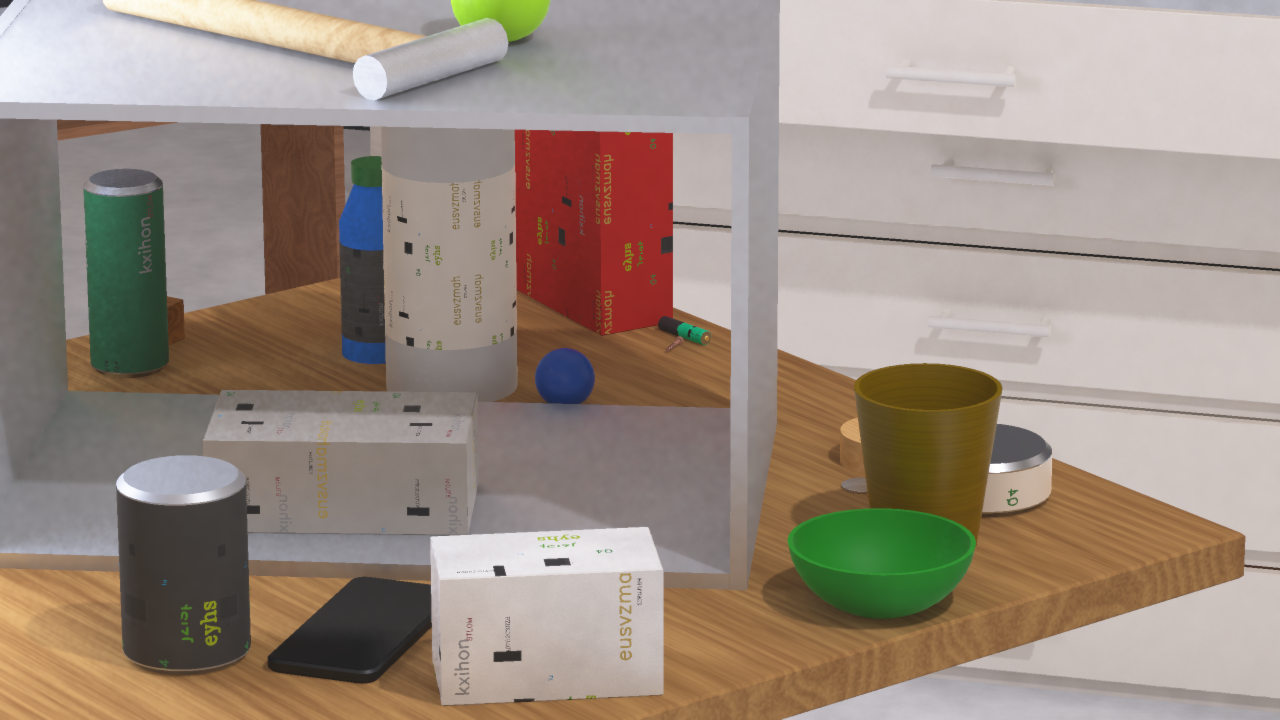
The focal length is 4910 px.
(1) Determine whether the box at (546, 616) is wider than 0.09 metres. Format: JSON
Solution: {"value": true}
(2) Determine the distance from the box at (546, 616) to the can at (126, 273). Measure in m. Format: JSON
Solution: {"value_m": 0.63}
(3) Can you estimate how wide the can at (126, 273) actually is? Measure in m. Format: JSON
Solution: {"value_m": 0.05}
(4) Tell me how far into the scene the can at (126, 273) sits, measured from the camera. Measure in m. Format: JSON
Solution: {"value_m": 3.28}
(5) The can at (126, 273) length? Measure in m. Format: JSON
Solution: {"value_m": 0.14}
